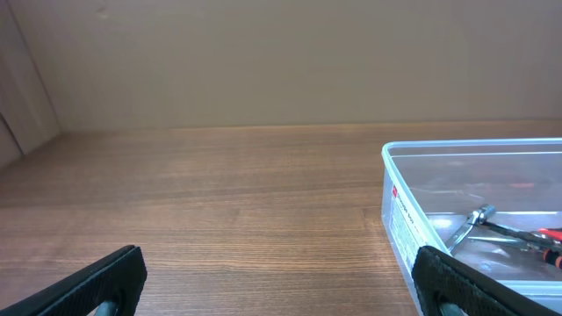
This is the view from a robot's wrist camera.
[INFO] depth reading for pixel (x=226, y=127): 632 millimetres
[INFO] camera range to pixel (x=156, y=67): 584 millimetres
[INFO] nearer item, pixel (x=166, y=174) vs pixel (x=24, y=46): pixel (x=166, y=174)
